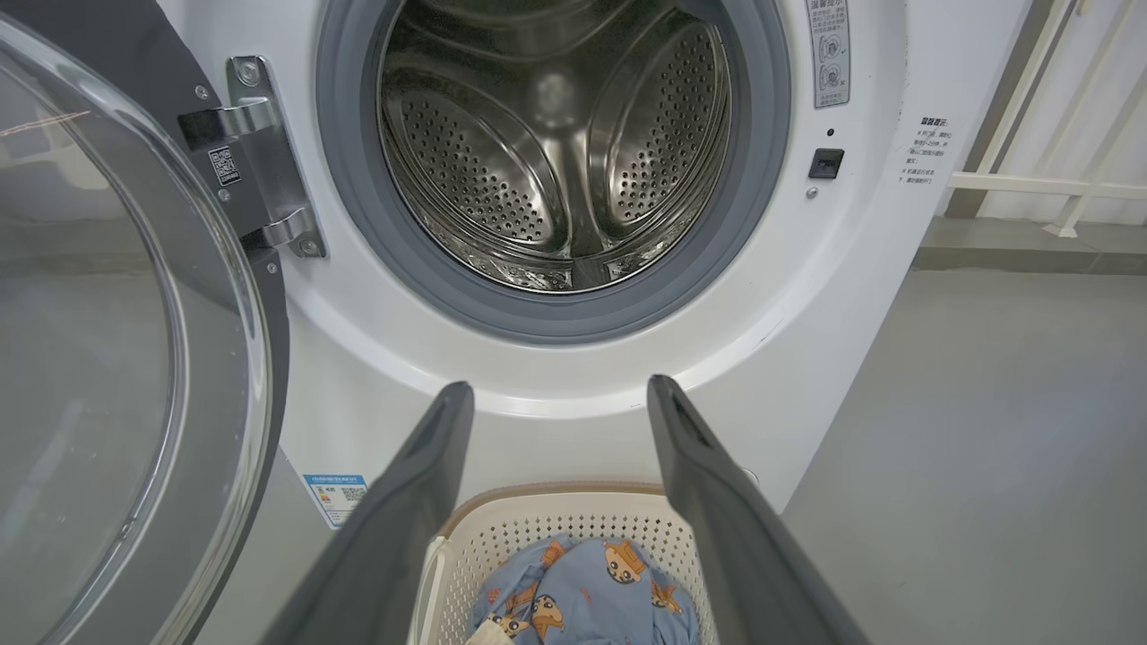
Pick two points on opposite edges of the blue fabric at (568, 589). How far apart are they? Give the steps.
Physical span ≈ 20.8 cm
Opposite edges: (481, 589), (681, 589)
Span in the image = 681 − 481 = 200 px
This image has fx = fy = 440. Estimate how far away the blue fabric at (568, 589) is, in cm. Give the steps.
Distance = focal length × physical span / span in the image = 440 × 20.8 / 200 = 45.8 cm
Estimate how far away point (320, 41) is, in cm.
26.1
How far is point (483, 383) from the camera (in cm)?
42.6
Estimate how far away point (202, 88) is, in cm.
22.9
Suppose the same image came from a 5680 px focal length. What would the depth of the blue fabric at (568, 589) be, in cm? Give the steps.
Distance = focal length × physical span / span in the image = 5680 × 20.8 / 200 = 590.7 cm
